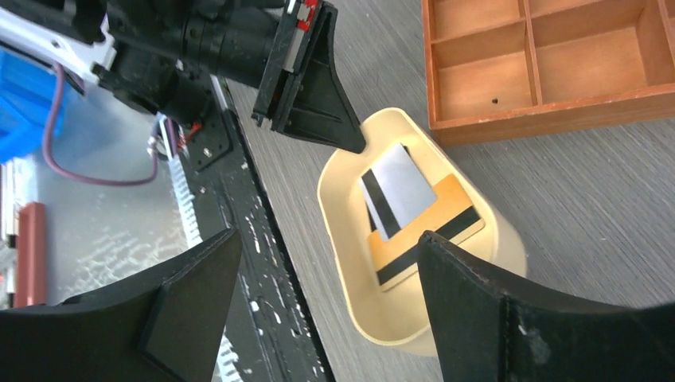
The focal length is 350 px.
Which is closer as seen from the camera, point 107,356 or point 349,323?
point 107,356

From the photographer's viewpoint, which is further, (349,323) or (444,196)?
(349,323)

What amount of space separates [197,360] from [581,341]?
97 millimetres

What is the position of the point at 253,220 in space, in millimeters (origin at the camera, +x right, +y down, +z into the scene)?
(-99, 31, 428)

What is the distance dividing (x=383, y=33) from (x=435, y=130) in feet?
0.570

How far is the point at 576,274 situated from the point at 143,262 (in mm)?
521

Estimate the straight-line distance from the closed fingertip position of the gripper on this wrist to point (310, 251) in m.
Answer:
0.241

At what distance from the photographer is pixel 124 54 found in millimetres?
378

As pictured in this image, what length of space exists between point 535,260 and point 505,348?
0.256 meters

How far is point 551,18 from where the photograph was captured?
29.0 cm

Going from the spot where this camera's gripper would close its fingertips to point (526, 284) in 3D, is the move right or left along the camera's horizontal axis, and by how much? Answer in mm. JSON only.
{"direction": "right", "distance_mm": 51}

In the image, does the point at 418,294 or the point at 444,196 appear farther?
the point at 444,196

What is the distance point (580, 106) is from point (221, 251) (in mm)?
278

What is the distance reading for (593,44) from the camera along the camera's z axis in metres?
0.305

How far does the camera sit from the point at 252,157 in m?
0.463

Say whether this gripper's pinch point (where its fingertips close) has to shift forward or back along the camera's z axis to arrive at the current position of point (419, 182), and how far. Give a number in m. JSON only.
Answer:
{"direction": "forward", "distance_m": 0.121}

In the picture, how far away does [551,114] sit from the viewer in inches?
10.67

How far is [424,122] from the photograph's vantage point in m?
0.361

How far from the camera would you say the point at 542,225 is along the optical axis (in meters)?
0.293

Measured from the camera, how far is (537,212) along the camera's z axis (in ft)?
0.974

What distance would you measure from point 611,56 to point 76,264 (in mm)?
757

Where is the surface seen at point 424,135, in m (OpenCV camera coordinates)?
(0.065, -0.042, 0.245)

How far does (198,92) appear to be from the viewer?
48.1 cm

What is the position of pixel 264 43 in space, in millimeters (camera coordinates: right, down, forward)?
(-47, -105, 236)

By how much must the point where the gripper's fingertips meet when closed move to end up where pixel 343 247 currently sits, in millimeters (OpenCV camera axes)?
(11, 22, 115)

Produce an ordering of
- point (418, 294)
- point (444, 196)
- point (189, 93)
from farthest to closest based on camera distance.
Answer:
point (189, 93) > point (444, 196) > point (418, 294)

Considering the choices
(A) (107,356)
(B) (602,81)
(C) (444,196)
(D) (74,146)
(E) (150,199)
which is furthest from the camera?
(D) (74,146)
